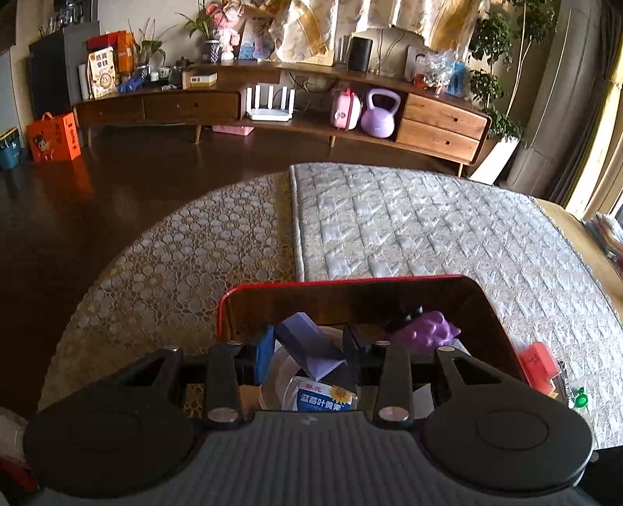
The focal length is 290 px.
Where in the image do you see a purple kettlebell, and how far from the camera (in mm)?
(380, 112), 1356 mm

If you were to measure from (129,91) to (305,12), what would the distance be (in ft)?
3.567

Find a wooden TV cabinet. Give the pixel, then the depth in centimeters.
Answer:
[440,117], 130.4 centimeters

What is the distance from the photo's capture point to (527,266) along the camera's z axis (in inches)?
12.60

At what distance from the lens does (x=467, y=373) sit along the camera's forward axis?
0.256ft

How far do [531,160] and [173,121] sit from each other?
218.5 centimetres

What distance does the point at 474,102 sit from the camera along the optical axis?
4.792 ft

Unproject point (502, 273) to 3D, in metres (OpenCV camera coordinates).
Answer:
(0.238, 0.017, 0.302)

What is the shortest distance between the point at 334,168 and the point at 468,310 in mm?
272

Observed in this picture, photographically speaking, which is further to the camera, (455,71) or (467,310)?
(455,71)

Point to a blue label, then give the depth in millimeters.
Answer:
[323,398], 140 millimeters

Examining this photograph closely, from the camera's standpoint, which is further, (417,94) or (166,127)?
(166,127)

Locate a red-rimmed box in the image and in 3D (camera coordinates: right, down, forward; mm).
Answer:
(296,287), at (-7, 16, 174)

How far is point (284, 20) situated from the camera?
113.9cm

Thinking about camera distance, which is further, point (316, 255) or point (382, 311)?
point (316, 255)

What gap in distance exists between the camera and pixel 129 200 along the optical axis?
1.132 meters

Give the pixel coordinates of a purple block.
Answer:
[307, 341]

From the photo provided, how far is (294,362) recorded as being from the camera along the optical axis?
0.514ft

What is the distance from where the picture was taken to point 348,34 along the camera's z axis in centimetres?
125.2

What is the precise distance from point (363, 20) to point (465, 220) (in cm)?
140.6

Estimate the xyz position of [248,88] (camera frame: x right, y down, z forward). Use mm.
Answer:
(-325, -918, 1359)

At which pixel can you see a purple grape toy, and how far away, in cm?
(425, 330), 16.8 cm

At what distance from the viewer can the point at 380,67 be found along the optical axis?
143.8 cm
